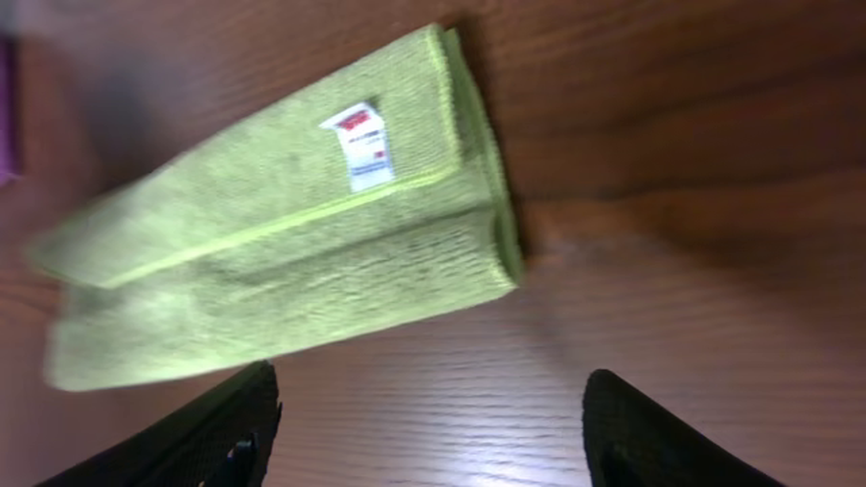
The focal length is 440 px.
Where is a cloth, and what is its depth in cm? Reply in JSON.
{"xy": [236, 264], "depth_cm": 22.0}
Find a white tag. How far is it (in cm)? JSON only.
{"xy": [359, 123], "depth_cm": 17.8}
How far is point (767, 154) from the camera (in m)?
0.134
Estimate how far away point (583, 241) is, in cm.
15.8
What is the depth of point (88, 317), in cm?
27.6
